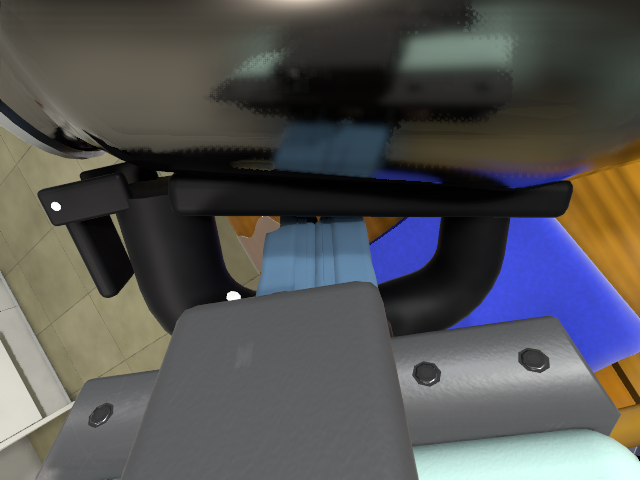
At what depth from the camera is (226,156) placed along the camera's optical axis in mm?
85

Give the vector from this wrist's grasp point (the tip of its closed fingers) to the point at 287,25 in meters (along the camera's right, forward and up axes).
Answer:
(-0.005, -0.102, 0.019)

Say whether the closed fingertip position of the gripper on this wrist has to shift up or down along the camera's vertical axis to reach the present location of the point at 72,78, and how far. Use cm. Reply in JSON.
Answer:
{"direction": "up", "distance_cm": 1.6}

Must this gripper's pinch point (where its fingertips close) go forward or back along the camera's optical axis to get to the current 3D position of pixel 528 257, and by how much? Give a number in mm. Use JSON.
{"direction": "forward", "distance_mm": 85}

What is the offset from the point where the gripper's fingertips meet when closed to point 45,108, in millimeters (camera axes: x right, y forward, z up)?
(-58, -78, 15)

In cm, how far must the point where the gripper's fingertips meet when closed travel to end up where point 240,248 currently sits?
107.2

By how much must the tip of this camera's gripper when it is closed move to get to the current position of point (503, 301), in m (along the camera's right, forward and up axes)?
(0.121, 0.096, -0.053)

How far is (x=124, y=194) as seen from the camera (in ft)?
0.35

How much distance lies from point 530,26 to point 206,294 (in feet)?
0.35

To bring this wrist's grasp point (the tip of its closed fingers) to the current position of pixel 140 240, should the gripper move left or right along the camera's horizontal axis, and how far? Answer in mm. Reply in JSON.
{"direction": "left", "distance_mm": 53}

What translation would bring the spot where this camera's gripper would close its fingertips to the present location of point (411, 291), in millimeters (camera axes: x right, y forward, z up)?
(32, -23, -30)

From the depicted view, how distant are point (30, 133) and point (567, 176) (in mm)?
122

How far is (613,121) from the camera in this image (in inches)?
2.55

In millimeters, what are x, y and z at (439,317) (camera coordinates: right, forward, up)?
(41, 132, -27)

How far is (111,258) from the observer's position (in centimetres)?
12.5

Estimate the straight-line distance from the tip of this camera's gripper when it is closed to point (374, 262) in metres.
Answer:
0.13

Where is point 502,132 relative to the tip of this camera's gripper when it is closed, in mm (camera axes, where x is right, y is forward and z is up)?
(33, -89, 7)

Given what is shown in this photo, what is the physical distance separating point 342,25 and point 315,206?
0.196 feet

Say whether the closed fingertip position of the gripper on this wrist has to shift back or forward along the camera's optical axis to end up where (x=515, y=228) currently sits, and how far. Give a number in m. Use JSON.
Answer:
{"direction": "forward", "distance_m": 0.084}

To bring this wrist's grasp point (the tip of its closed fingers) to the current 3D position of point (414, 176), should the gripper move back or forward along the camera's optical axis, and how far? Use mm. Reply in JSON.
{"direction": "back", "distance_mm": 68}
